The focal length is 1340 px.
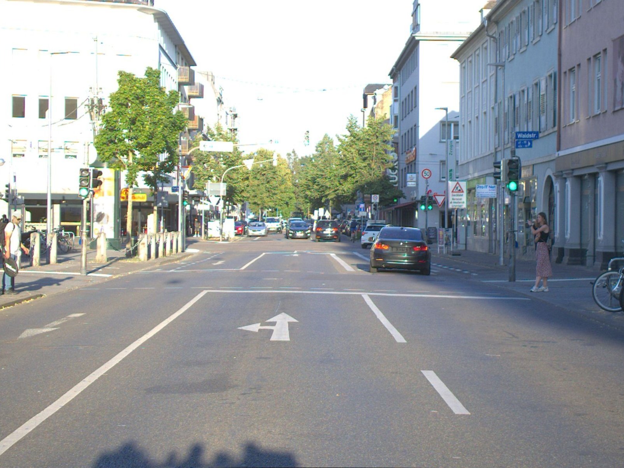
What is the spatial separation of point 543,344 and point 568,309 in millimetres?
6071

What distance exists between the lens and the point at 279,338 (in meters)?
16.2

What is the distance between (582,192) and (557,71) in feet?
23.0

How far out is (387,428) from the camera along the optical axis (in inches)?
374

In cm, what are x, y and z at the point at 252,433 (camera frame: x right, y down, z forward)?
(-41, 136, 921)

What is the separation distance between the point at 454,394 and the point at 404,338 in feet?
17.0

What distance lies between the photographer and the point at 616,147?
4030cm

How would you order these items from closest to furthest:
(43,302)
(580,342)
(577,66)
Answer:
(580,342) < (43,302) < (577,66)

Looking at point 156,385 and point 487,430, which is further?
point 156,385

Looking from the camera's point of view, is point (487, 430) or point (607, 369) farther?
point (607, 369)

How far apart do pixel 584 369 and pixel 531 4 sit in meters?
45.3

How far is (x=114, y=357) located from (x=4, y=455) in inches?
224

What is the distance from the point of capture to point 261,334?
16.8m

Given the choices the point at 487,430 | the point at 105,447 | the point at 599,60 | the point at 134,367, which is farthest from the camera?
the point at 599,60

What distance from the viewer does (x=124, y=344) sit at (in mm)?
15732

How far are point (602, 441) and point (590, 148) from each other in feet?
118

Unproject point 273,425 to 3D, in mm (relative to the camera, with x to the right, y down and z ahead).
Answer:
(-271, 1354, 9501)

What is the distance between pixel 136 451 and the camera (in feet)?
28.1

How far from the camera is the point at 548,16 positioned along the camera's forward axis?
2084 inches

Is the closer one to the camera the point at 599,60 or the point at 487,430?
the point at 487,430

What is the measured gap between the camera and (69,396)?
447 inches

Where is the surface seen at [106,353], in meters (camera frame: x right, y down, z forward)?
(-2.25, 1.31, 14.63)

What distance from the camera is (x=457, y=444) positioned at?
8963 millimetres
